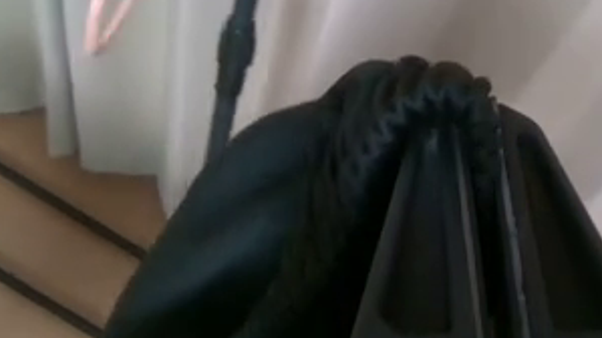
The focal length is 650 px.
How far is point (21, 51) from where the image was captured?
128.4cm

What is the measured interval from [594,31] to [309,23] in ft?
1.16

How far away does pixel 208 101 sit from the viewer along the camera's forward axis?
105.2 centimetres

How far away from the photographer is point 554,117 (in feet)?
2.39

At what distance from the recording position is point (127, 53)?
1.09m

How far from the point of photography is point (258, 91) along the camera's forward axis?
3.489 ft

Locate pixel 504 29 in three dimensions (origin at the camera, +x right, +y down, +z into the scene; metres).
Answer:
(0.215, -0.148, 0.670)

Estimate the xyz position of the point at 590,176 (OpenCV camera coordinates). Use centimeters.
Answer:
(34.4, 0.9, 73.7)

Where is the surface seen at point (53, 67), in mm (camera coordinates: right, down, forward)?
(-392, -166, 1160)

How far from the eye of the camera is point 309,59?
836 millimetres

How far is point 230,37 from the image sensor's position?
0.60 metres

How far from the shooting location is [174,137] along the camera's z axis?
1127mm

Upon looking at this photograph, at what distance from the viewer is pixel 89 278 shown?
129.6 centimetres
